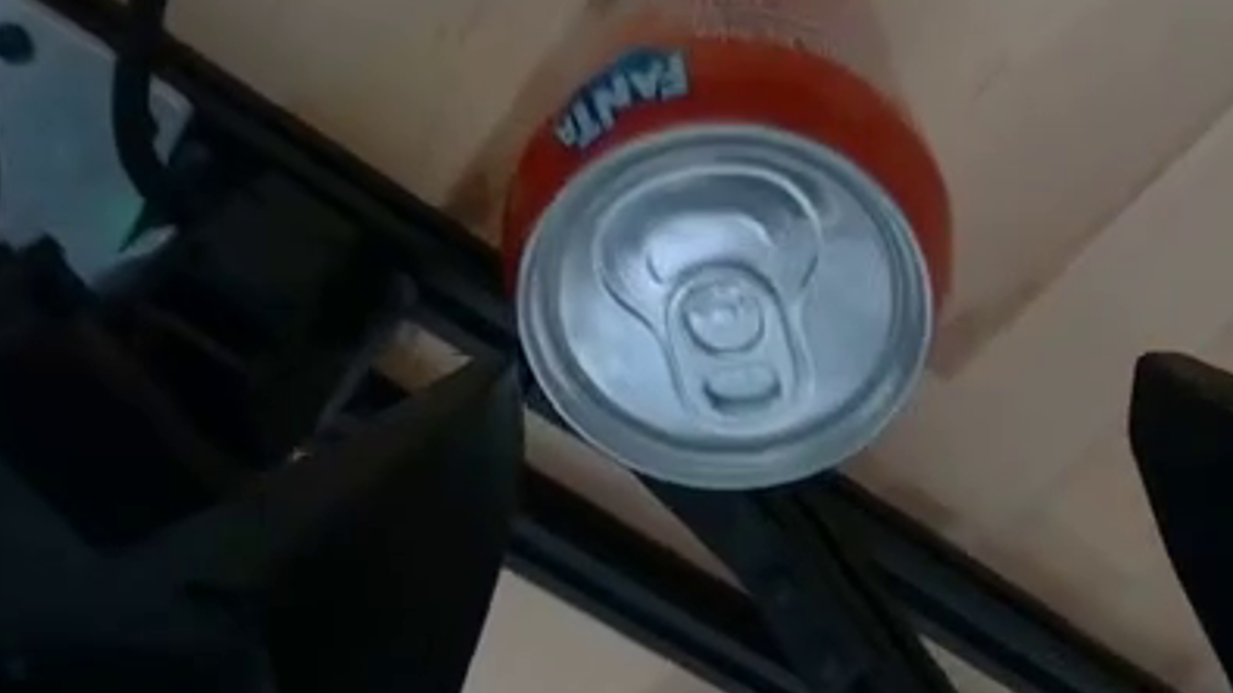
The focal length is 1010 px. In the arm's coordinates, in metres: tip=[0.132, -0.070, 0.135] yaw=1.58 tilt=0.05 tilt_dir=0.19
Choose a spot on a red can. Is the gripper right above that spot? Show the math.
Red can: at (728, 254)
Where the gripper would land: (803, 314)
Error right in the image ≈ -0.010 m
Error up in the image ≈ 0.008 m
Image right, in the arm's axes = (cos(yaw), sin(yaw)) = (cos(1.58), sin(1.58)) = (-0.009, 1.000)
Image up, in the arm's axes = (-sin(yaw), cos(yaw)) = (-1.000, -0.009)
Move = error right · image right + error up · image up = -0.010 · (-0.009, 1.000) + 0.008 · (-1.000, -0.009) = (-0.008, -0.010) m
New position = tip + move = (0.132, -0.070) + (-0.008, -0.010) = (0.124, -0.080) m
Length of the move = √((-0.008)² + (-0.010)²) = 0.013 m
Lined up (within 0.02 m)? 0.013 < 0.02, so yes
